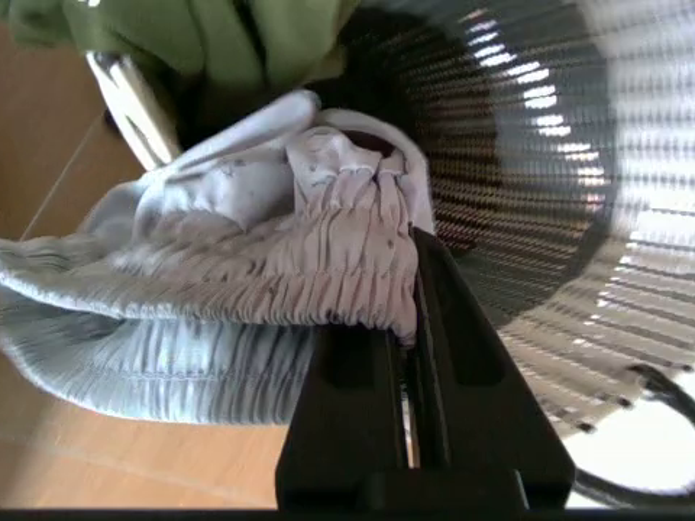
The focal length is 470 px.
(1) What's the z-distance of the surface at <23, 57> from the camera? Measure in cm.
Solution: From the viewpoint of this photo, the surface at <23, 57> is 47.7 centimeters away.
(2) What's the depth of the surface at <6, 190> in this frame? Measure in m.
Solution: From the viewpoint of this photo, the surface at <6, 190> is 0.503 meters away.
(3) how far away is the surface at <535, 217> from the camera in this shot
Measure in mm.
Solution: The camera is separated from the surface at <535, 217> by 549 millimeters.
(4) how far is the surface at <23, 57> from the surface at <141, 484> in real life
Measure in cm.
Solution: Measured point to point, the surface at <141, 484> and the surface at <23, 57> are 52.4 centimeters apart.
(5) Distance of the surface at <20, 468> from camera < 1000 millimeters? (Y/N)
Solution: Y
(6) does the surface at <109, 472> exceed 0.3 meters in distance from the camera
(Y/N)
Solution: Y
